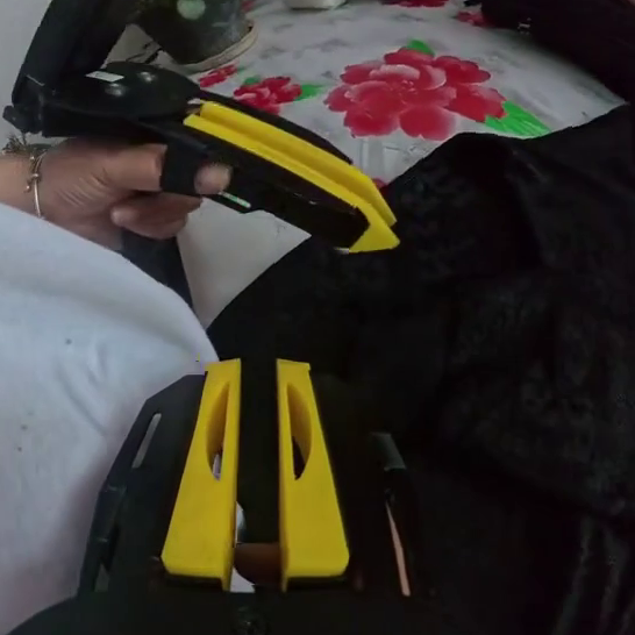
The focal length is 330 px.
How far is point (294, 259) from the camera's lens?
1.121 feet

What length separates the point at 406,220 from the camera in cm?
32.0

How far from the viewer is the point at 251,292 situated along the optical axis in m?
0.335

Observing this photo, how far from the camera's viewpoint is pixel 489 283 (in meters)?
0.274

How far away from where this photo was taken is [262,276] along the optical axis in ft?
1.125
